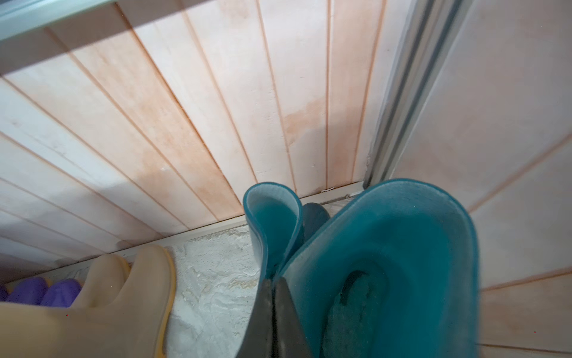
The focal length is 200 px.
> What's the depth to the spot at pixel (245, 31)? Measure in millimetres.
189 millimetres
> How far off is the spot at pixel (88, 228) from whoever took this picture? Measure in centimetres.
40 centimetres
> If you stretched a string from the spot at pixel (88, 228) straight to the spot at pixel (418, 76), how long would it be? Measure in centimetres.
59 centimetres
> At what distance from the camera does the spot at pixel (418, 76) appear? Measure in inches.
9 inches
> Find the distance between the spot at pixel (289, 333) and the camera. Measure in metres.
0.06 metres
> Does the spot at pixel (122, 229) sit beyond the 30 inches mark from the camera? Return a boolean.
False
